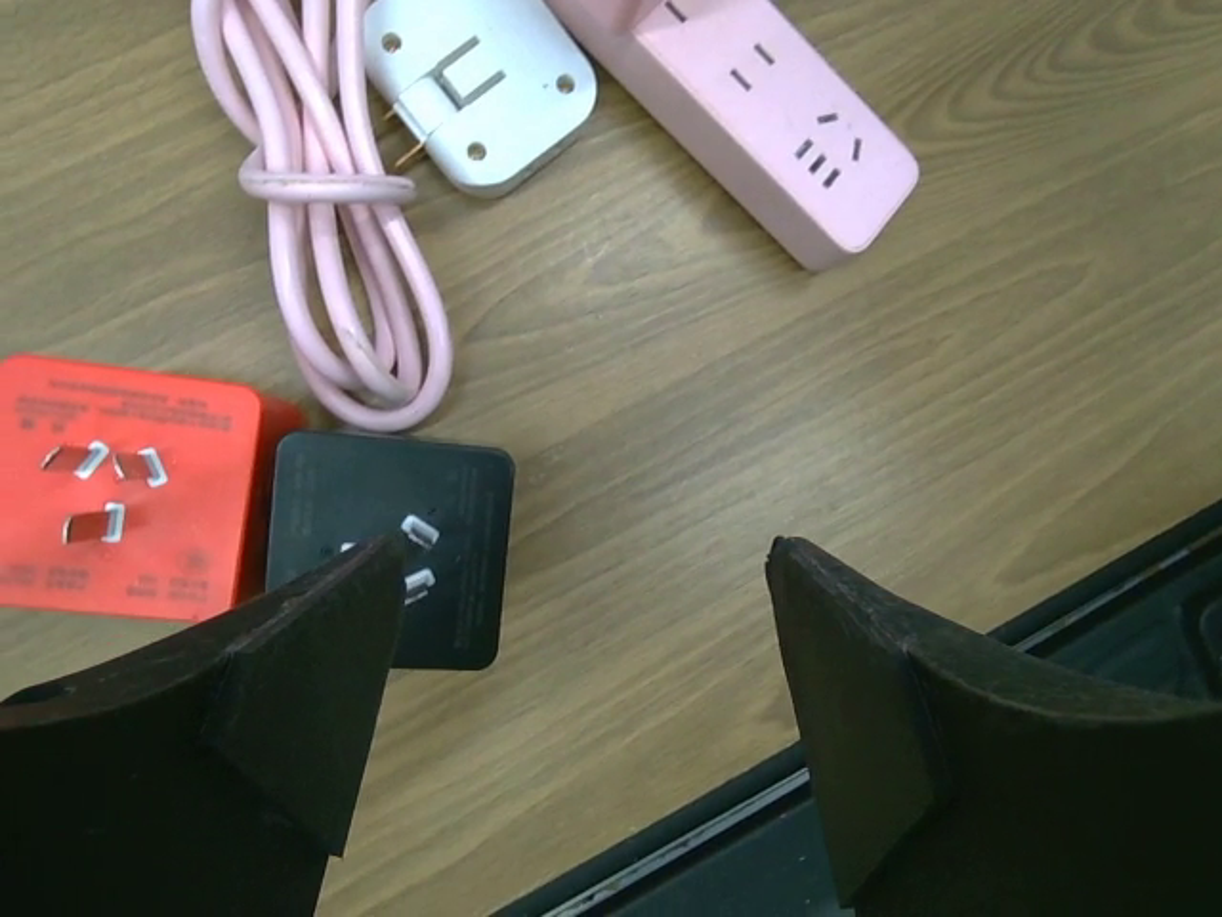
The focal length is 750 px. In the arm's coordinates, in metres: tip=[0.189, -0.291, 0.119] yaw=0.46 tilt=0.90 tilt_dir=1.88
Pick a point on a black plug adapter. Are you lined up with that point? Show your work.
Black plug adapter: pixel (461, 490)
Spot straight below the gripper: (543, 515)
Error right in the image ≈ -0.026 m
Error up in the image ≈ 0.011 m
Image right, in the arm's axes = (cos(yaw), sin(yaw)) = (cos(0.46), sin(0.46)) = (0.896, 0.444)
Image up, in the arm's axes = (-sin(yaw), cos(yaw)) = (-0.444, 0.896)
Move = error right × image right + error up × image up = -0.026 × (0.896, 0.444) + 0.011 × (-0.444, 0.896) = (-0.028, -0.002) m
Target = tip + move = (0.189, -0.291) + (-0.028, -0.002) = (0.161, -0.293) m
Length of the move = √((-0.028)² + (-0.002)²) = 0.028 m
Lined up (within 0.02 m)? 0.028 ≥ 0.02, so no
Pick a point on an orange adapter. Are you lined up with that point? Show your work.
Orange adapter: pixel (123, 488)
Spot straight below the gripper: (543, 515)
Error right in the image ≈ -0.103 m
Error up in the image ≈ 0.012 m
Image right, in the arm's axes = (cos(yaw), sin(yaw)) = (cos(0.46), sin(0.46)) = (0.896, 0.444)
Image up, in the arm's axes = (-sin(yaw), cos(yaw)) = (-0.444, 0.896)
Move = error right × image right + error up × image up = -0.103 × (0.896, 0.444) + 0.012 × (-0.444, 0.896) = (-0.098, -0.035) m
Target = tip + move = (0.189, -0.291) + (-0.098, -0.035) = (0.091, -0.326) m
Length of the move = √((-0.098)² + (-0.035)²) = 0.104 m
Lined up (within 0.02 m)? 0.104 ≥ 0.02, so no
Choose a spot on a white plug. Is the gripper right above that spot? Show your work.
White plug: pixel (476, 86)
Spot straight below the gripper: (543, 515)
Error right in the image ≈ -0.021 m
Error up in the image ≈ 0.133 m
Image right, in the arm's axes = (cos(yaw), sin(yaw)) = (cos(0.46), sin(0.46)) = (0.896, 0.444)
Image up, in the arm's axes = (-sin(yaw), cos(yaw)) = (-0.444, 0.896)
Move = error right × image right + error up × image up = -0.021 × (0.896, 0.444) + 0.133 × (-0.444, 0.896) = (-0.078, 0.110) m
Target = tip + move = (0.189, -0.291) + (-0.078, 0.110) = (0.111, -0.181) m
Length of the move = √((-0.078)² + 0.110²) = 0.135 m
Lined up (within 0.02 m)? 0.135 ≥ 0.02, so no
